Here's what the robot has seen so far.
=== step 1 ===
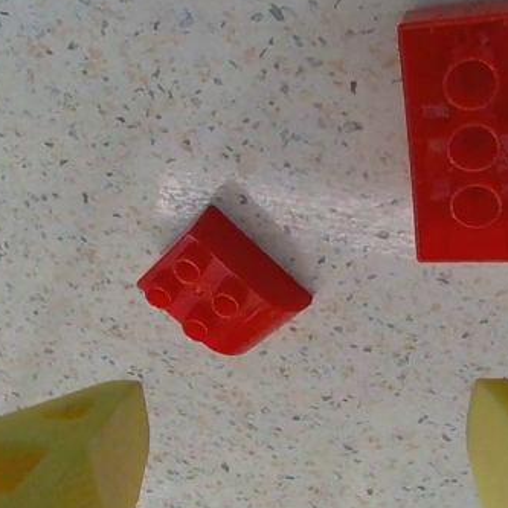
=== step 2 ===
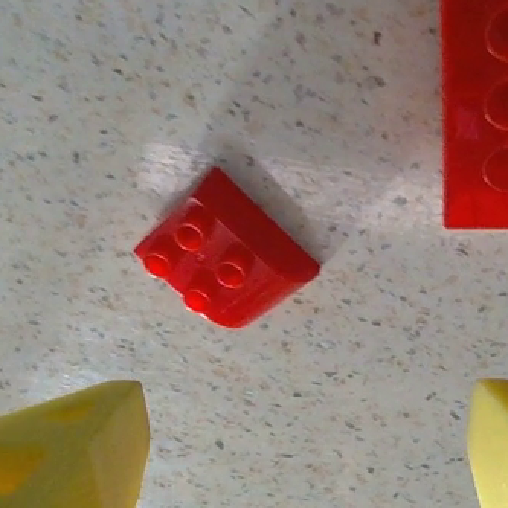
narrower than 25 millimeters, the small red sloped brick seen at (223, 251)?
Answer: no
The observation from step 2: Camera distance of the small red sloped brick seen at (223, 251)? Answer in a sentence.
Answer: The camera is separated from the small red sloped brick seen at (223, 251) by 173 millimeters.
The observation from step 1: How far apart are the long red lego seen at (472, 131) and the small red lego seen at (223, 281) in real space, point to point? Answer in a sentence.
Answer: A string stretched from the long red lego seen at (472, 131) to the small red lego seen at (223, 281) would measure 88 millimeters.
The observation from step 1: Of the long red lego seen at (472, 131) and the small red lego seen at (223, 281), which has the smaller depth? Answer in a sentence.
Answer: Of the two, the long red lego seen at (472, 131) and the small red lego seen at (223, 281), the one nearest the camera is the long red lego.
